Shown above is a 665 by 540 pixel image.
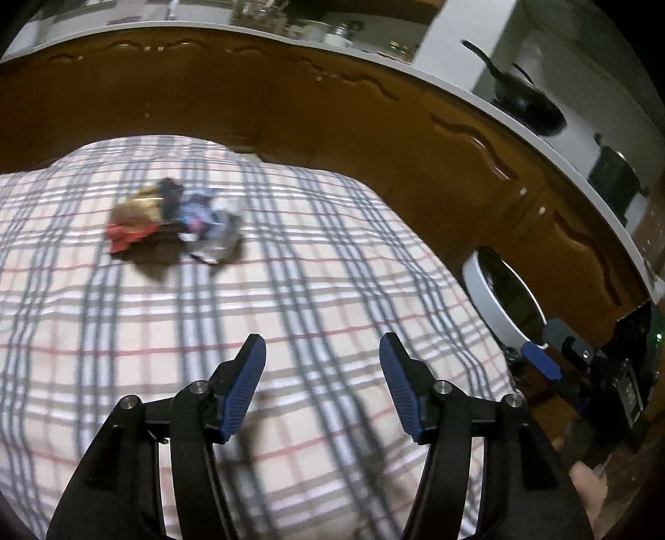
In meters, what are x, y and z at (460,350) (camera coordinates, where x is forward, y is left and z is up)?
(0.231, -0.145, -0.080)

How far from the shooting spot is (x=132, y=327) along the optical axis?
13.9 cm

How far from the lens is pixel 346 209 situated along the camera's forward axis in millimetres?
335

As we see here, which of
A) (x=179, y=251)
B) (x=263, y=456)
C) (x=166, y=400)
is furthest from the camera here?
(x=179, y=251)

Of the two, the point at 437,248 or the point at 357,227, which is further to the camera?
the point at 437,248

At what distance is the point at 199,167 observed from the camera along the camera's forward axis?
0.280 metres

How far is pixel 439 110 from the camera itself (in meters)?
0.589

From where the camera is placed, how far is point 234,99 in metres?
1.099

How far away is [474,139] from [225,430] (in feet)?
2.554

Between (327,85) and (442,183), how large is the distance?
662mm

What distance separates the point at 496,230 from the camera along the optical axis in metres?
0.573

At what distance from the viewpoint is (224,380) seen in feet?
0.261

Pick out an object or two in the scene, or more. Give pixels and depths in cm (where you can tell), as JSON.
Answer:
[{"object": "pot", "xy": [615, 175]}, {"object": "checked cloth", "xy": [291, 291], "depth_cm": 21.4}, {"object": "black pan", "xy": [528, 104]}, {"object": "bin", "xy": [503, 299]}]

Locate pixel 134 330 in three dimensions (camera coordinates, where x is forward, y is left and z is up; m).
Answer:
(0.138, 0.127, -0.039)

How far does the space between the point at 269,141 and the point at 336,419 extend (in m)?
1.445

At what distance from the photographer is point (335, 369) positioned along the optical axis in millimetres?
177

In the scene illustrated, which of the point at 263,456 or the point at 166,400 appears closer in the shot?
the point at 166,400

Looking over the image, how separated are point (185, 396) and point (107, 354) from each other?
0.108 metres
